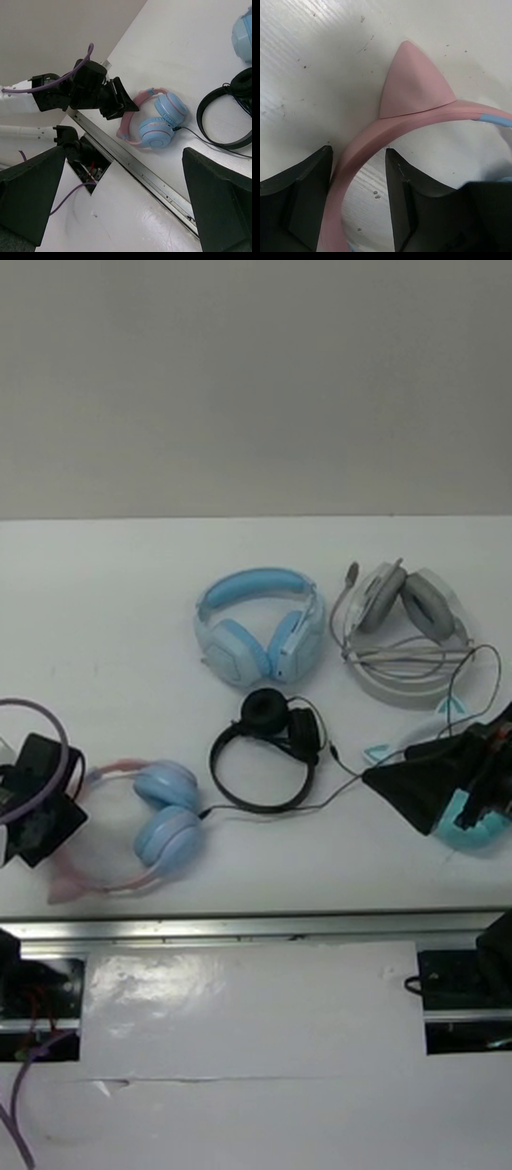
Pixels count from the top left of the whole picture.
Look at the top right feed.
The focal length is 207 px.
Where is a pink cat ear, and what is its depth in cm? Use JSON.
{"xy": [414, 84], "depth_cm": 13.1}
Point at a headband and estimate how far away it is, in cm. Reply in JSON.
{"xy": [355, 158], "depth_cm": 13.6}
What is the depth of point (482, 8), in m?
0.128
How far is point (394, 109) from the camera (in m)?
0.136
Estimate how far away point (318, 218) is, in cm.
11.5
